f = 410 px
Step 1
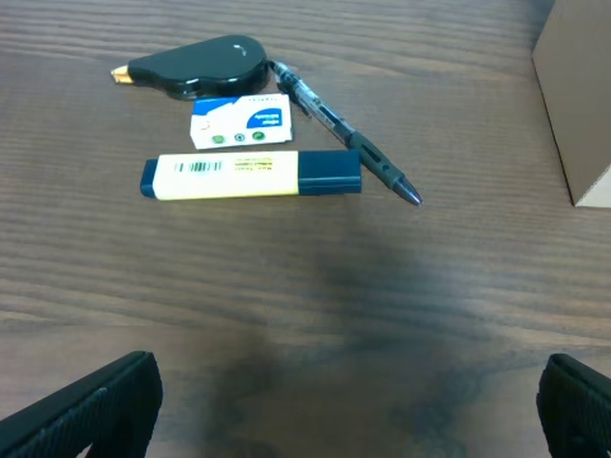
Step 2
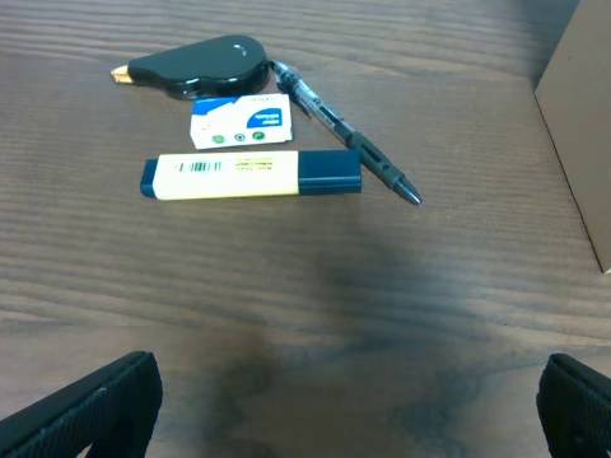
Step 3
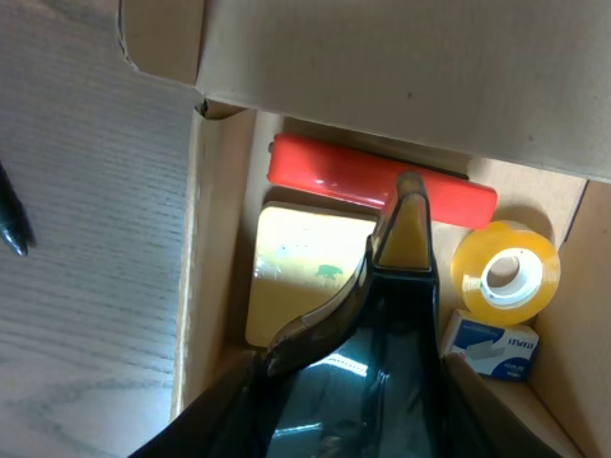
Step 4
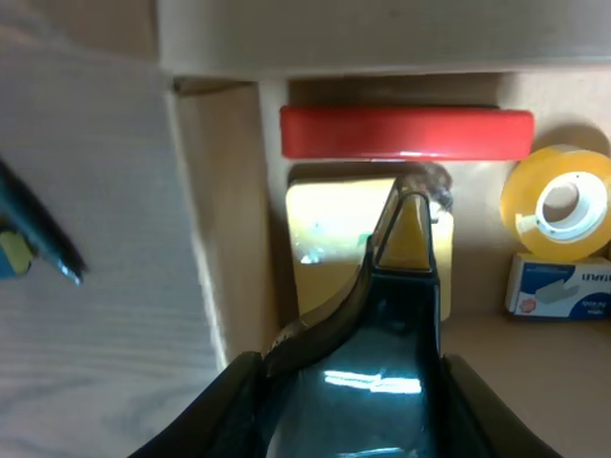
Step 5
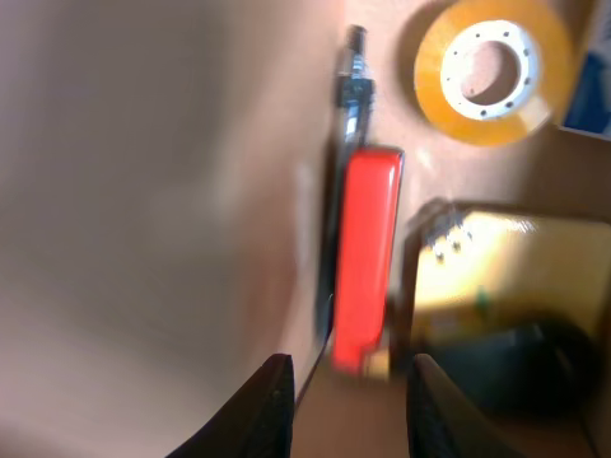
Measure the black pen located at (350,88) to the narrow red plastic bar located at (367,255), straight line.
7.4cm
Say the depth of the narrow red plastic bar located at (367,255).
16.5cm
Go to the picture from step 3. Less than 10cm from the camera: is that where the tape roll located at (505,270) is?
No
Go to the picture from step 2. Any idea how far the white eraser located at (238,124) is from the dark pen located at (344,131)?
6.0cm
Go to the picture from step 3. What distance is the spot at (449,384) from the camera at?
7.7cm
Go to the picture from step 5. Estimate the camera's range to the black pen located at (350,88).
18.0cm
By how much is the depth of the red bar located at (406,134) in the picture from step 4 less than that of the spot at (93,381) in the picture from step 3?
8.8cm
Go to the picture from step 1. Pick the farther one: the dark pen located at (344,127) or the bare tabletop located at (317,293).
The dark pen
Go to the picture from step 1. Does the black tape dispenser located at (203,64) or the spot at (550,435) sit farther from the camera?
The black tape dispenser located at (203,64)
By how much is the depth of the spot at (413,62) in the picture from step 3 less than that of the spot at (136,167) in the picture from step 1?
14.2cm
